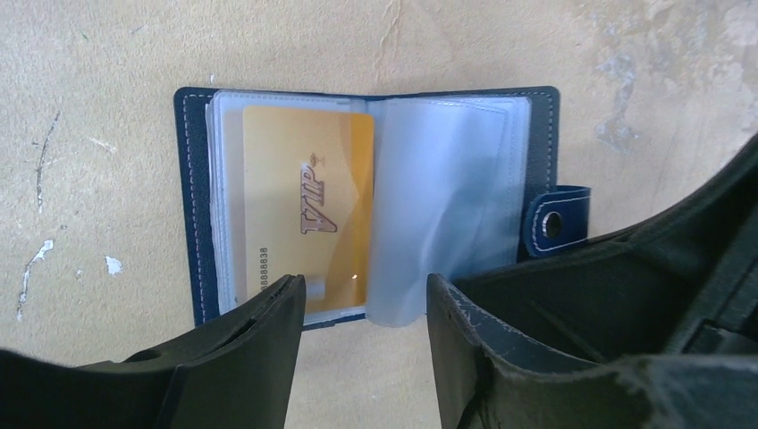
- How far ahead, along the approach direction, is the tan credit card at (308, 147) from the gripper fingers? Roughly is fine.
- approx. 46 millimeters
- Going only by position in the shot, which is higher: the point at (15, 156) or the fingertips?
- the point at (15, 156)
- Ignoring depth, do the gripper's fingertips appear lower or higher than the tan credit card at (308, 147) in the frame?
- lower
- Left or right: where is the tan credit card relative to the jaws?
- left
